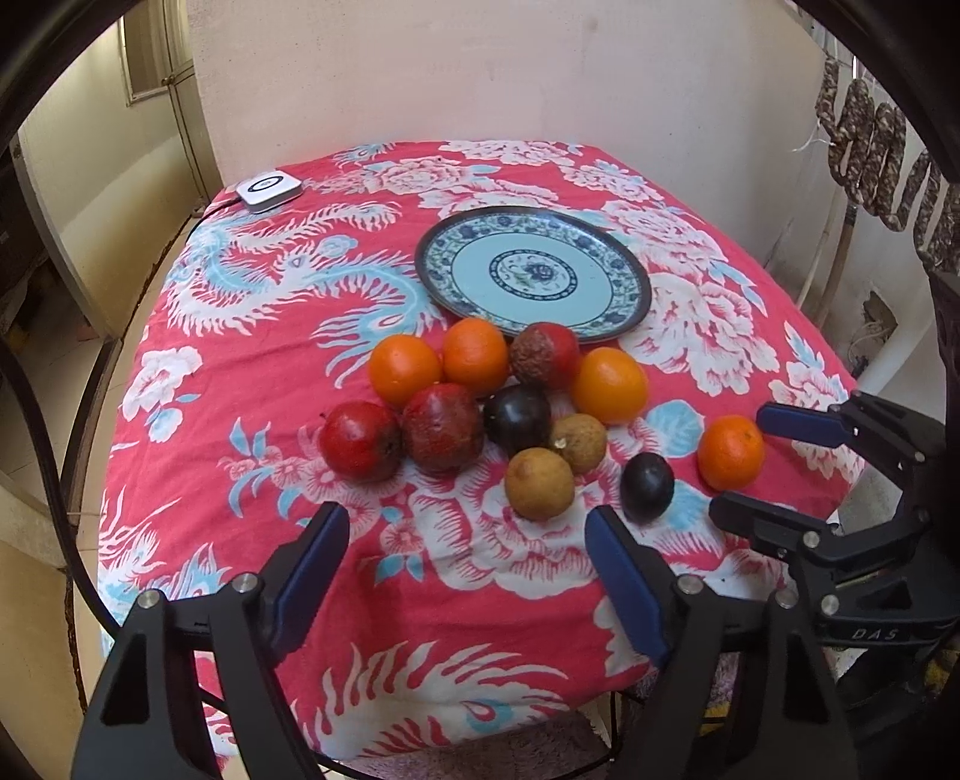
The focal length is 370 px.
the dark red fruit at [361, 440] physical width = 0.03 m
the small tan fruit at [538, 483] compared to the blue-patterned plate, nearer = the small tan fruit
